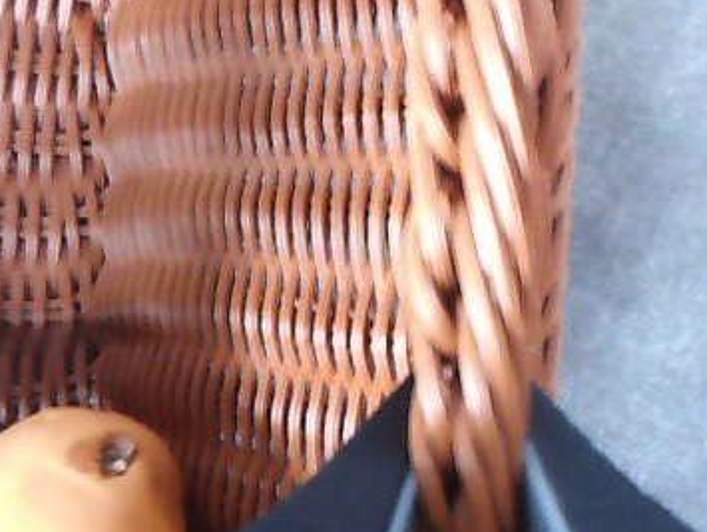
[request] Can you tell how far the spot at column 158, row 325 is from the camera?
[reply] 22.0 cm
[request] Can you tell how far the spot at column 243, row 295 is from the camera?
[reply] 19.8 cm
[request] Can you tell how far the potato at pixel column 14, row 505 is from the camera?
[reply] 16.6 cm
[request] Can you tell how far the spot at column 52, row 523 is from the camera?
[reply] 16.5 cm
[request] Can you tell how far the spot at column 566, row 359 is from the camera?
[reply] 22.6 cm
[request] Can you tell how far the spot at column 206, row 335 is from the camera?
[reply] 20.5 cm
